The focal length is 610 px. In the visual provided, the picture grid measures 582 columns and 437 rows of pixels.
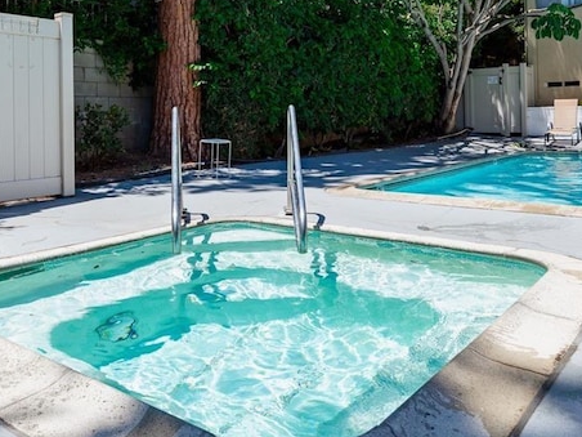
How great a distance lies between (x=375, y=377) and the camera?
271cm

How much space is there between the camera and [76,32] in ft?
28.1

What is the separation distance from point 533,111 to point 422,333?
1506 centimetres

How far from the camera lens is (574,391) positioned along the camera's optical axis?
6.76 feet

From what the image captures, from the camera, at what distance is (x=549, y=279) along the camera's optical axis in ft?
10.7

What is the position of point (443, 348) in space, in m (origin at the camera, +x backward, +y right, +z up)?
(-3.00, 0.73, -0.63)

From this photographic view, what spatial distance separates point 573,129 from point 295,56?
6236 mm

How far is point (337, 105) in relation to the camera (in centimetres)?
1188

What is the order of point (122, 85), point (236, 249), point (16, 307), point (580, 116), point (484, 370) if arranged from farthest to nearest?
point (580, 116), point (122, 85), point (236, 249), point (16, 307), point (484, 370)

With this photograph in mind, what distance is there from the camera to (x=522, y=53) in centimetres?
1871

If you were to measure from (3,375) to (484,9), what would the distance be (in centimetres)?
1440

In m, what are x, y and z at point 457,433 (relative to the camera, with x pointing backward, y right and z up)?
(-1.79, 0.48, -0.62)

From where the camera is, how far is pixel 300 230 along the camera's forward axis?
14.1 feet

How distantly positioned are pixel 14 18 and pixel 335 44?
6.93 metres

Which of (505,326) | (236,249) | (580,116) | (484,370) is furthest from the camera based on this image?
(580,116)

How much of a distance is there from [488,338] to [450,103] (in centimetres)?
1397

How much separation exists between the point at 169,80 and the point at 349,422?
7.98 meters

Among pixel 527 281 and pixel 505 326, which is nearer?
pixel 505 326

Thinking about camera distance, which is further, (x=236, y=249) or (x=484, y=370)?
(x=236, y=249)

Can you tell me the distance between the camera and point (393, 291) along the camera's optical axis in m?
3.81

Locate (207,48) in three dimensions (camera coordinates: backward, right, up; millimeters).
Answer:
(-9860, -1351, 2761)

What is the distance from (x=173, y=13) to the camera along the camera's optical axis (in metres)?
9.39

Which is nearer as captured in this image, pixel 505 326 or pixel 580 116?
pixel 505 326
